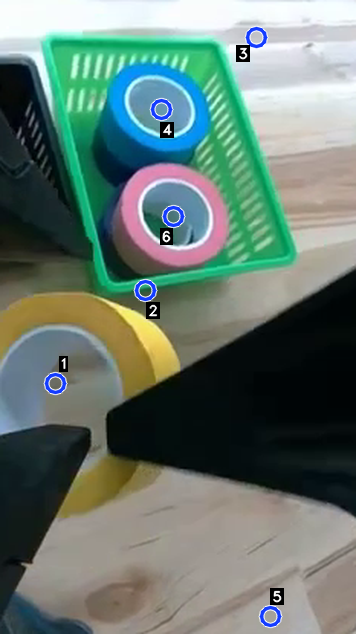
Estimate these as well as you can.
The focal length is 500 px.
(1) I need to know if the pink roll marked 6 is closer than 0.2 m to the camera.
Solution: No.
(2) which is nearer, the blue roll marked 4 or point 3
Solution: The blue roll marked 4.
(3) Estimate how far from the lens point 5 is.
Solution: 0.271 m.
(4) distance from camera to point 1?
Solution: 0.266 m.
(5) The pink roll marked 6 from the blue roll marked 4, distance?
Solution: 0.062 m.
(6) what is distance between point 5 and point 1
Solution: 0.170 m.
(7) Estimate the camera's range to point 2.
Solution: 0.299 m.
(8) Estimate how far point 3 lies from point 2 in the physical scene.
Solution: 0.245 m.
